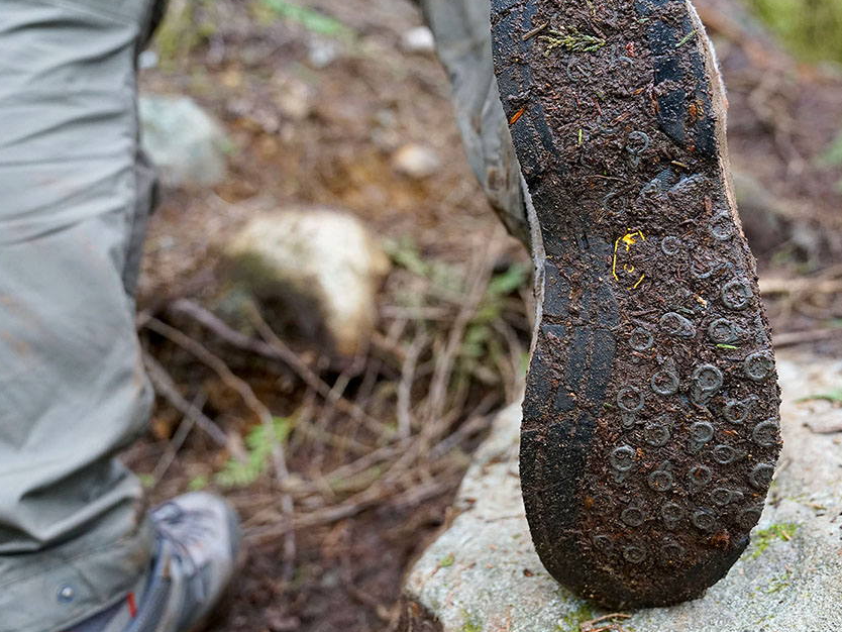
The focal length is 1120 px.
Range to the point at (x=784, y=16)? Answer in mm. 1579
What's the camera's distance to the small stone at (x=306, y=276)? Answer in mm. 834
300 millimetres: is the hiking boot at (x=632, y=277) farther than that from the camera? yes
What's the range from the camera to the point at (x=201, y=448)? Answer in mm. 828
